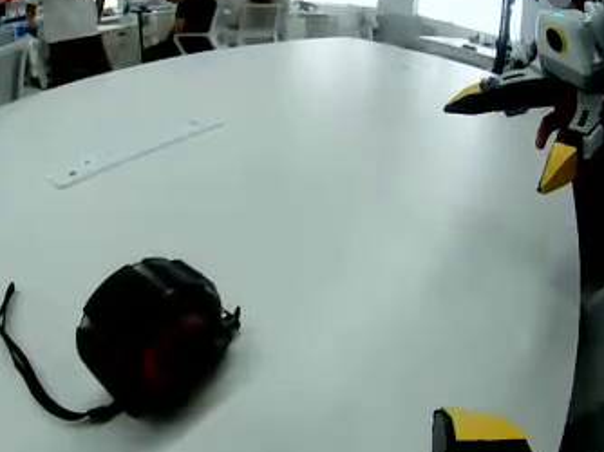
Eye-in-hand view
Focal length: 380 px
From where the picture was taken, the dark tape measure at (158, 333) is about 7.0 inches away.
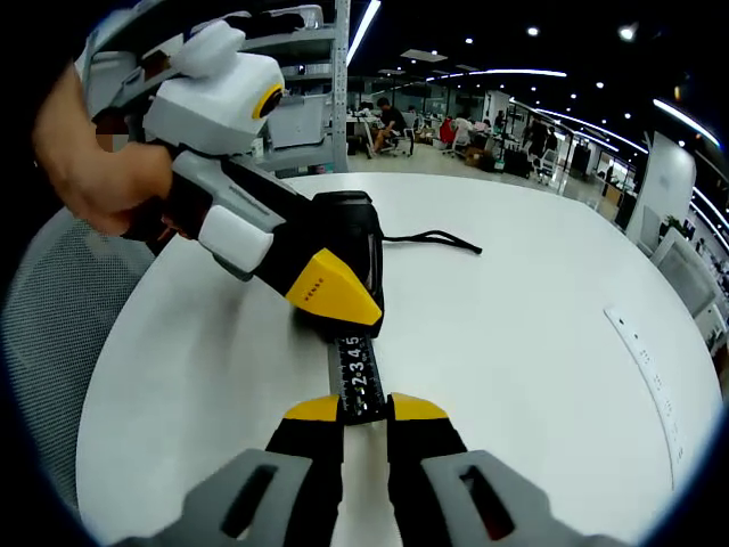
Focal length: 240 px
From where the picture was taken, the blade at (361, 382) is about 4.7 inches away.
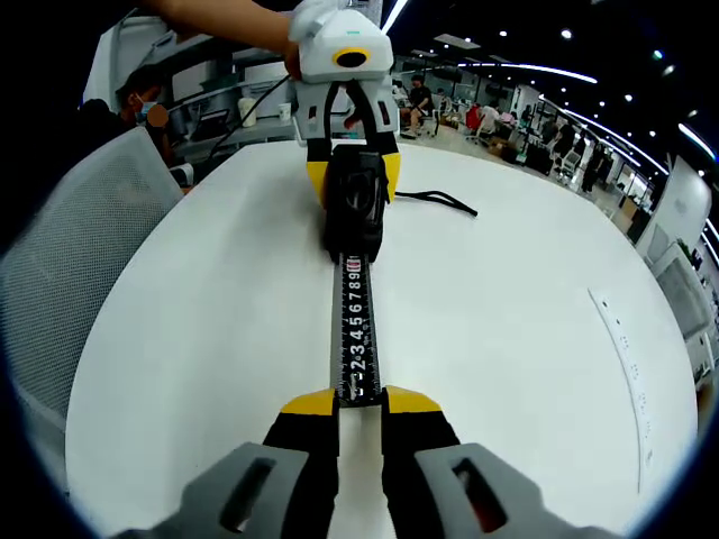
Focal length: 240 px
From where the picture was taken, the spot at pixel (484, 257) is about 8.9 inches away.
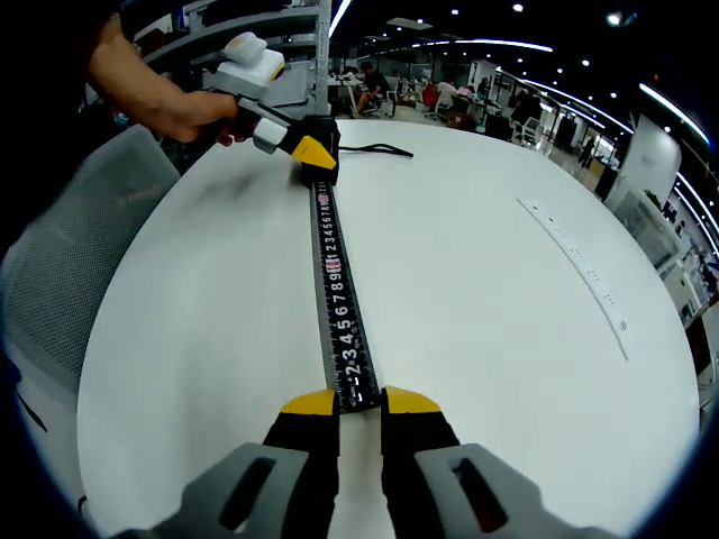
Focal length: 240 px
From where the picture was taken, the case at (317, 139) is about 9.4 inches away.
